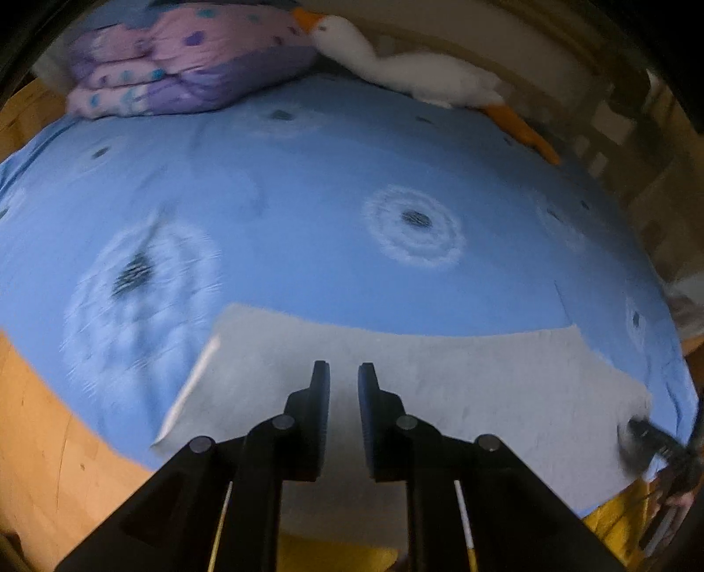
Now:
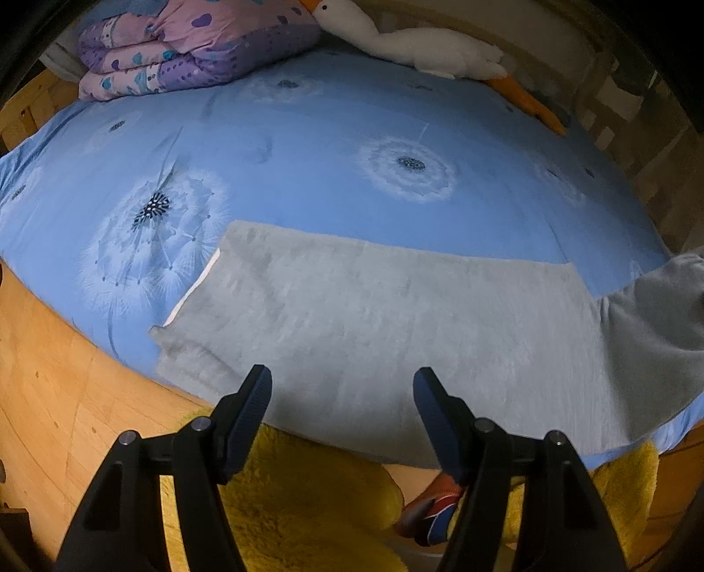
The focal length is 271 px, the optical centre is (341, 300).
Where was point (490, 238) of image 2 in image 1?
[498, 306]
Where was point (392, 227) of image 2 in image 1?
[400, 304]
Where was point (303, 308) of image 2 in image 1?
hidden
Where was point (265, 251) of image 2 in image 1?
[265, 344]
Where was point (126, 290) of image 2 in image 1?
[113, 379]
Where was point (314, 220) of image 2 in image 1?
[317, 299]
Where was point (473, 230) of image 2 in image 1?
[482, 299]
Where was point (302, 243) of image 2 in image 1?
[306, 335]
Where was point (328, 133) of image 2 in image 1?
[327, 180]
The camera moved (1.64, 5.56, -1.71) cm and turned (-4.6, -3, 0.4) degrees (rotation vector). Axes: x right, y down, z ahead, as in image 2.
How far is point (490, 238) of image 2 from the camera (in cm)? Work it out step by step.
In image 1: (498, 306)
Lens distortion: too large to triangulate
Depth by eye ≈ 26.9 cm
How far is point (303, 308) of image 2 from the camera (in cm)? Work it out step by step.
In image 1: hidden, so can't triangulate
Depth by eye ≈ 18.8 cm
